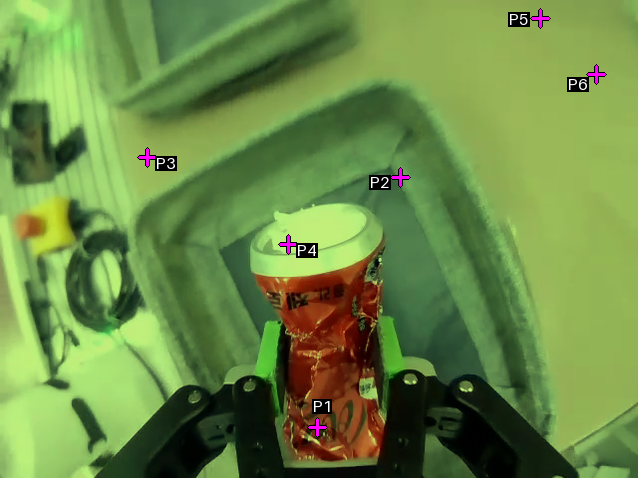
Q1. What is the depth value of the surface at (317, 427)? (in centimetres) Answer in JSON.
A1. {"estimate_cm": 13.5}

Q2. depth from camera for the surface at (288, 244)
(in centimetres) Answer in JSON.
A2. {"estimate_cm": 12.7}

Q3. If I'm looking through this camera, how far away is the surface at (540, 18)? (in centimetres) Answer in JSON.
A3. {"estimate_cm": 26.8}

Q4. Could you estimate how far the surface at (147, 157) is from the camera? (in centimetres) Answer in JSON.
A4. {"estimate_cm": 31.6}

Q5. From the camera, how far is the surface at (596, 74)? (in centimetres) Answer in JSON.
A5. {"estimate_cm": 26.1}

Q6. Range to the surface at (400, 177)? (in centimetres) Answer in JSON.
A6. {"estimate_cm": 28.0}

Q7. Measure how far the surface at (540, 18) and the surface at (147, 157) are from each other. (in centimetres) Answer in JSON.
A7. {"estimate_cm": 42.6}

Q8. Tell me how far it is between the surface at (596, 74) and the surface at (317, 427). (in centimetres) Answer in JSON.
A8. {"estimate_cm": 40.1}

